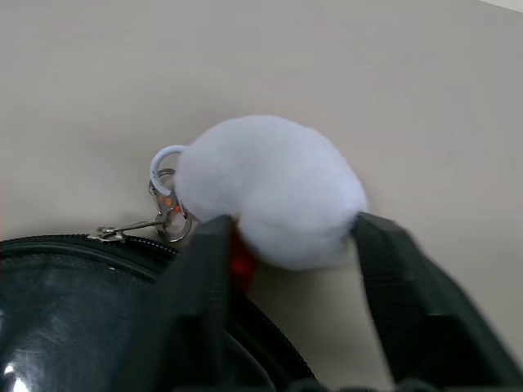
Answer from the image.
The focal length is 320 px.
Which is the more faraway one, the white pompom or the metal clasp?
metal clasp
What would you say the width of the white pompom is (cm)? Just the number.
5.7
